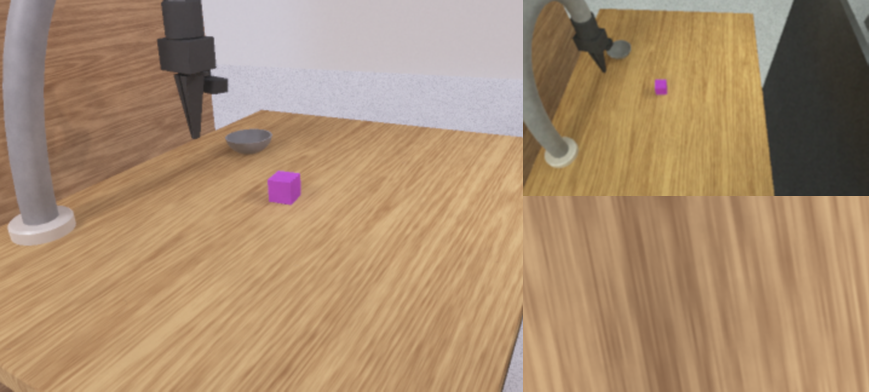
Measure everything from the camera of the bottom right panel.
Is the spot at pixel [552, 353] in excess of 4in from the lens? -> yes
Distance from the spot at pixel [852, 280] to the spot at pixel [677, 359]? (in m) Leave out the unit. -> 0.067
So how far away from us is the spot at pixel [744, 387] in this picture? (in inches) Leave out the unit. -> 5.5
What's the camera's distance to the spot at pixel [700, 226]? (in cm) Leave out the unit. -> 14.2
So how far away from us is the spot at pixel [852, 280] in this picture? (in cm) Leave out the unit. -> 13.1
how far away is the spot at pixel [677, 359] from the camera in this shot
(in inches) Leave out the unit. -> 5.7
